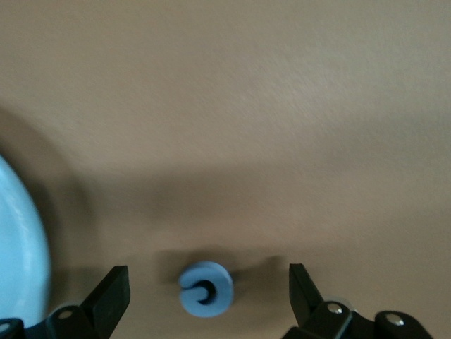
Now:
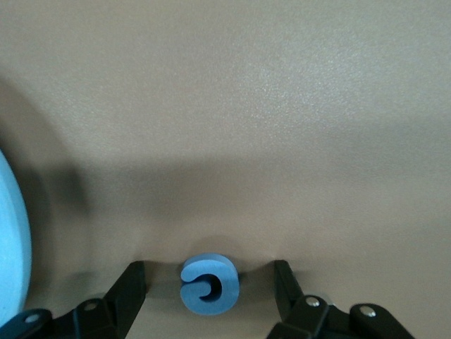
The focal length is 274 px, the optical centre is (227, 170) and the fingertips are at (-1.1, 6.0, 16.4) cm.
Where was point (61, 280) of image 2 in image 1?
[78, 275]
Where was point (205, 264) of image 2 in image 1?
[201, 271]
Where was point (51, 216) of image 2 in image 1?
[60, 222]
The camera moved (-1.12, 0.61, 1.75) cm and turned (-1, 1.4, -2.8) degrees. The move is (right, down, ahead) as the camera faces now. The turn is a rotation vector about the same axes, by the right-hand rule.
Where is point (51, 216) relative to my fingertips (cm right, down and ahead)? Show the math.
Same point in image 1: (60, 222)
Lens distortion: small
Without the rotation = (60, 222) rotated by (1, -1.4, 2.8) degrees = (49, 209)
Parallax in y = 209 - 216 = -7 px, too small to triangulate
Depth by eye ≈ 14.4 cm
Right of the camera ≈ -9.4 cm
Down from the camera ≈ 2.4 cm
Offset = (right, down, depth) - fingertips = (-9.4, 2.4, 14.4) - (-1.1, 6.0, 16.4) = (-8.3, -3.6, -2.0) cm
Between the fingers? no
